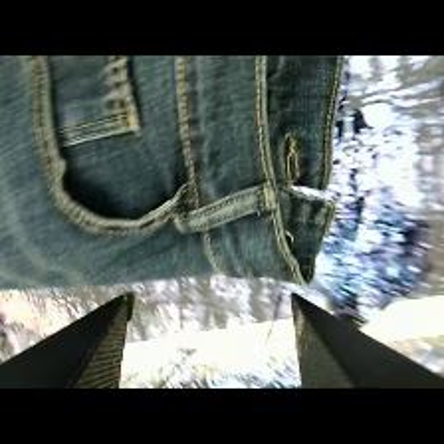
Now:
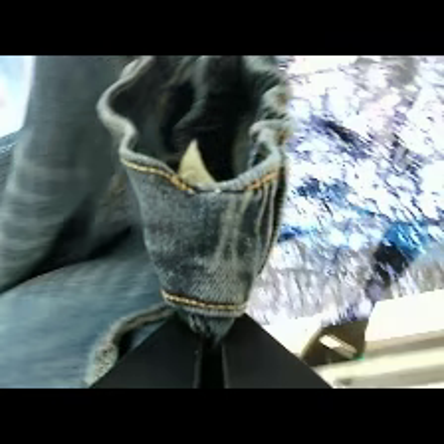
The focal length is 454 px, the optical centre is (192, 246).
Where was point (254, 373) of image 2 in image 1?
on the gripper
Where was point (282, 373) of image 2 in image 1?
on the gripper
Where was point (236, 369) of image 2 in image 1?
on the gripper
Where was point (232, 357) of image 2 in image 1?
on the gripper
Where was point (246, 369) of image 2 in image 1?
on the gripper
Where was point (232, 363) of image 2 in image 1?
on the gripper
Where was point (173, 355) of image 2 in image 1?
on the gripper
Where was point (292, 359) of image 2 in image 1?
on the gripper
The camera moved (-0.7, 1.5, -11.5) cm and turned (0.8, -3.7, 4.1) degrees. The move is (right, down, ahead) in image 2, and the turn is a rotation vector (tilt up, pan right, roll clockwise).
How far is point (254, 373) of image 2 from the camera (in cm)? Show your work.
Match in image 1: it moves with the camera, so can't triangulate
Estimated depth ~ 10.6 cm
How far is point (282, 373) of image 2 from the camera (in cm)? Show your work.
Match in image 1: it moves with the camera, so can't triangulate
Estimated depth ~ 10.5 cm
